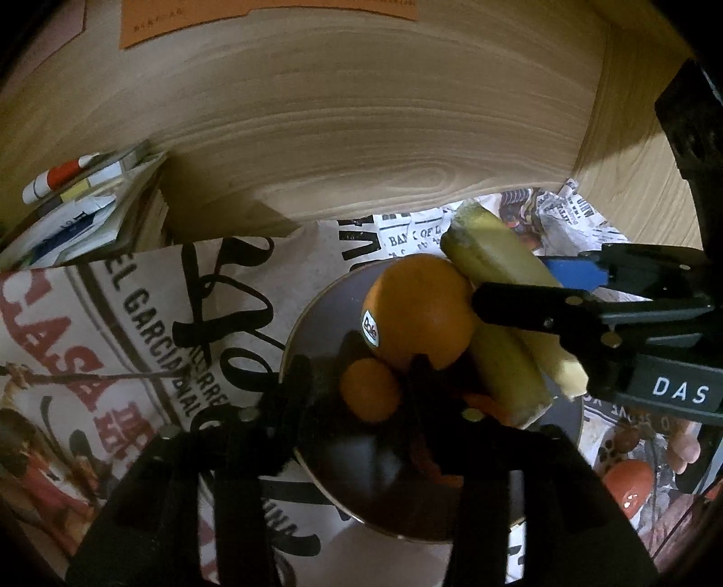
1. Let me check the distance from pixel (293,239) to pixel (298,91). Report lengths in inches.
4.2 inches
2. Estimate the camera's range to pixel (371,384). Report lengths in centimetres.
12.7 centimetres
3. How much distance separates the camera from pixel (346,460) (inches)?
4.7 inches
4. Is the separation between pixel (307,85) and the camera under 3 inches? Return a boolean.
False
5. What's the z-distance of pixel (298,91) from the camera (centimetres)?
14.9 centimetres
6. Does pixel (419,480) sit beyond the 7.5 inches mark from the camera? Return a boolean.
False
